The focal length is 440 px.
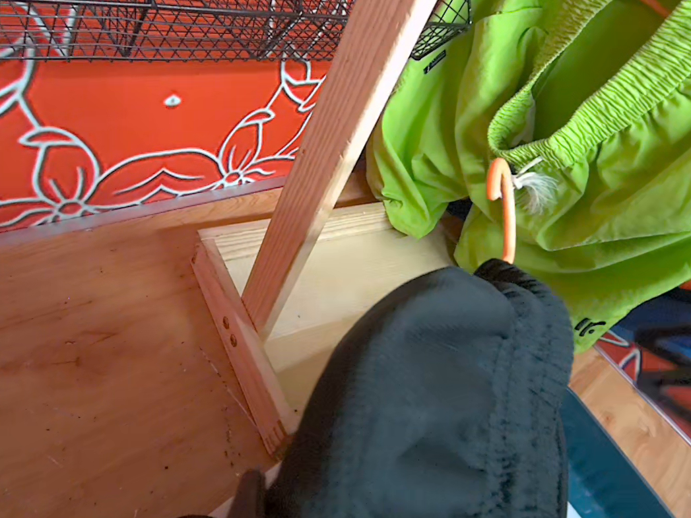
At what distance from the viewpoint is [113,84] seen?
1.388 ft

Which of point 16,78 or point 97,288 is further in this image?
point 97,288

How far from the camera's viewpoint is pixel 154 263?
19.57 inches

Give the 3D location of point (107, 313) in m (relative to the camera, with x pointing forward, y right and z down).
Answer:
(0.436, -0.250, 0.054)

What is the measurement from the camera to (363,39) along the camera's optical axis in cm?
27.1

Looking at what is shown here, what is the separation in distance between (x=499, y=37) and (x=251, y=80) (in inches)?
11.61

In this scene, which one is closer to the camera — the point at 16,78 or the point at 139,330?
the point at 16,78

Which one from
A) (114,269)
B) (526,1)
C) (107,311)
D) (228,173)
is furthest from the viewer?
(228,173)

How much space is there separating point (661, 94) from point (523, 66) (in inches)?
5.64

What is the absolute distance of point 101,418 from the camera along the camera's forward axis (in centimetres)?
37.8

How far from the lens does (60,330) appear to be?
40.5 centimetres

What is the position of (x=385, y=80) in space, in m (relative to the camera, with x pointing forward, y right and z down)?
(0.271, 0.023, -0.102)

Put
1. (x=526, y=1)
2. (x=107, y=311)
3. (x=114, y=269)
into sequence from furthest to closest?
(x=526, y=1)
(x=114, y=269)
(x=107, y=311)

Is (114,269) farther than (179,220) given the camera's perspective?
No

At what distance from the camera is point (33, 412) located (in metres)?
0.356

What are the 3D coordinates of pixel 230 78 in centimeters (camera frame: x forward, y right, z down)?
(51.6, -14.2, -20.6)

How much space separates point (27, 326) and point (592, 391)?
2.372ft

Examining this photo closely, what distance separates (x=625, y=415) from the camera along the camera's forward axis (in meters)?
0.688

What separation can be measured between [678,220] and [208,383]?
470 mm

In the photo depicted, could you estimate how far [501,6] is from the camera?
52.3 cm

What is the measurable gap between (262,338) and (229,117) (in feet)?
0.914

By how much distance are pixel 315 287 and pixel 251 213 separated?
0.474 feet

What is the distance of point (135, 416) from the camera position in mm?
392
